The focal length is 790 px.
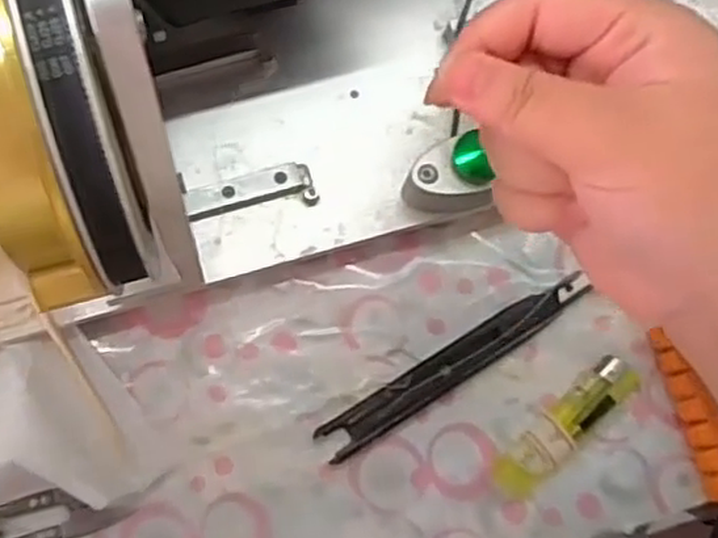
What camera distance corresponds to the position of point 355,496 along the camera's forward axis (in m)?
0.363

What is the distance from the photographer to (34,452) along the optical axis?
1.050 feet

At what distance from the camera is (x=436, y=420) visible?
0.377m

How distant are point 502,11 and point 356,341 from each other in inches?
7.26

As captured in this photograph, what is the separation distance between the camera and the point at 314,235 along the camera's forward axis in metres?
0.367

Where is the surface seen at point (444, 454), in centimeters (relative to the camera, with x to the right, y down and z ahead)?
(3.7, 8.5, 37.2)

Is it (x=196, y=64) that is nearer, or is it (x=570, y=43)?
(x=570, y=43)

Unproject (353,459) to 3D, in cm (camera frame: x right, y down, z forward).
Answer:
(-0.4, 8.7, 36.7)

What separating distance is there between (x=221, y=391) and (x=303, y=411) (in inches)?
1.55

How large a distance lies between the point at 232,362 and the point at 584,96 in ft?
0.680

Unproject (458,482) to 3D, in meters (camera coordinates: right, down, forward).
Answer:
(0.043, 0.096, 0.368)

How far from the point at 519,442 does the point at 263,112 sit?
0.636 ft

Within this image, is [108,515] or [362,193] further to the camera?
[362,193]

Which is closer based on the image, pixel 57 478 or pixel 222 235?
pixel 57 478

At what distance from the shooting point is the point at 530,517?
37.1cm

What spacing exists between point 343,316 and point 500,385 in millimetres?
80

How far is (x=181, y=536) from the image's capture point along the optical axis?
1.124 feet

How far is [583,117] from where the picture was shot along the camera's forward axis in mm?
220

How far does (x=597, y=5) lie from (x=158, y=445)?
24.6cm

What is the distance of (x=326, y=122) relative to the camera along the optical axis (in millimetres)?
385

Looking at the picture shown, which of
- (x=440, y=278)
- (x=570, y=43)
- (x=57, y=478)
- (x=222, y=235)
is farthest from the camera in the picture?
(x=440, y=278)

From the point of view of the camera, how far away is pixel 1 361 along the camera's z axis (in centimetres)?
34.2

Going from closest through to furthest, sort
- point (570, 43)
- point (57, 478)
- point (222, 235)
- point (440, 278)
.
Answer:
point (570, 43) < point (57, 478) < point (222, 235) < point (440, 278)
